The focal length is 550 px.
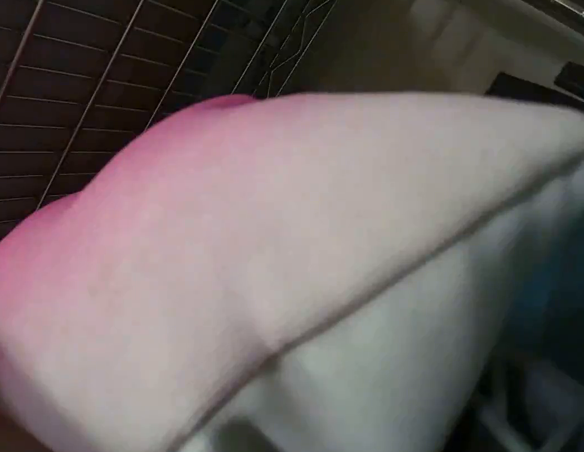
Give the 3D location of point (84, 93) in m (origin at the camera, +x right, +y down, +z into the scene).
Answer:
(-0.130, -0.086, 0.330)

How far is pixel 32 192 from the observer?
0.349m

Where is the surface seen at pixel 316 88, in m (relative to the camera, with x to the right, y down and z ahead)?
(0.032, -0.151, 0.611)

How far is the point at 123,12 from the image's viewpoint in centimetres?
31.1

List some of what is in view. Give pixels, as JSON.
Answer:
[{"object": "pink-to-white pillow", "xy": [246, 248]}]

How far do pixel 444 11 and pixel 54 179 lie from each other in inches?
16.48

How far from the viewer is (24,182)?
1.101 feet

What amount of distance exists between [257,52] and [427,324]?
17.57 inches

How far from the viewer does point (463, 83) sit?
1.836ft

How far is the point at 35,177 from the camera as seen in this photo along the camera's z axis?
34.3 centimetres

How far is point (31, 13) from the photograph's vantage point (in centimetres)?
25.1

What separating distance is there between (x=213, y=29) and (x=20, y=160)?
0.182 metres

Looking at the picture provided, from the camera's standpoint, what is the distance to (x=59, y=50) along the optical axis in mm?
286

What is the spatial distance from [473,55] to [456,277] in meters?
0.534

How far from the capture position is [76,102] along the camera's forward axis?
0.328m
